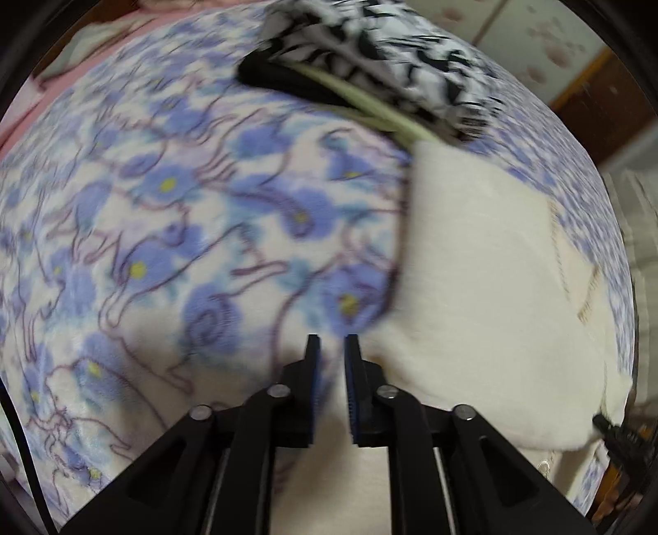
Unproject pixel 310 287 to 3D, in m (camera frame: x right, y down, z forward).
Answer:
(-0.011, 0.006, 0.157)

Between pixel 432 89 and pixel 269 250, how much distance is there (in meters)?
0.196

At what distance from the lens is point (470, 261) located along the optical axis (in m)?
0.170

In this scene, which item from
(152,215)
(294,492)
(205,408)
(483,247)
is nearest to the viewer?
(205,408)

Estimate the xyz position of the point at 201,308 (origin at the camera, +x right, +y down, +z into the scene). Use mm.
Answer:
(-76, 18, 138)

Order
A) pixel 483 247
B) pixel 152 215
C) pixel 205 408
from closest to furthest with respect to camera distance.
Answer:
1. pixel 205 408
2. pixel 152 215
3. pixel 483 247

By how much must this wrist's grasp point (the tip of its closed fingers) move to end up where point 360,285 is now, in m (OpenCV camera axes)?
(0.022, -0.030, 0.032)

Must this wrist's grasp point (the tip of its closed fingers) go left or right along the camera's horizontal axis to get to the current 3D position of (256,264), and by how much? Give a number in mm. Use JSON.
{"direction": "left", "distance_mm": 45}

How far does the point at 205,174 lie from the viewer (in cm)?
16.4

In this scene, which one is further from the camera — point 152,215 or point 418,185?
point 418,185

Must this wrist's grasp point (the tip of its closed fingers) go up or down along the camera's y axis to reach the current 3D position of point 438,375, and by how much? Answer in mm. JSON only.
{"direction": "down", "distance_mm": 24}

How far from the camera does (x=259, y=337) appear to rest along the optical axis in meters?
0.141

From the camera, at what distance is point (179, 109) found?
0.176m

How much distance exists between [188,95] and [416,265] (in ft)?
0.905

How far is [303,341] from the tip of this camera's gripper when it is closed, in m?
0.021

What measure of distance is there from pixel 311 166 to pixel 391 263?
0.321 feet

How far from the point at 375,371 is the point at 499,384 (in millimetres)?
133

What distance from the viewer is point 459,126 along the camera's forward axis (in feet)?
0.594

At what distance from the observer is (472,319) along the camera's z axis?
0.510 ft

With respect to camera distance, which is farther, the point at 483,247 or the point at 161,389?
the point at 483,247

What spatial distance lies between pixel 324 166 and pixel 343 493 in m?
0.235

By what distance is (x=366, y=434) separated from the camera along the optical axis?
65 mm

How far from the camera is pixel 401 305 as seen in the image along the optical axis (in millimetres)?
148

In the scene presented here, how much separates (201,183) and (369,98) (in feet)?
0.559

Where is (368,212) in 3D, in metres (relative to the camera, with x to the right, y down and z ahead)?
(0.030, -0.049, 0.181)

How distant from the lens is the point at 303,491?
4.39 inches

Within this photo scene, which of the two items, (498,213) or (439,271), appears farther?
(498,213)
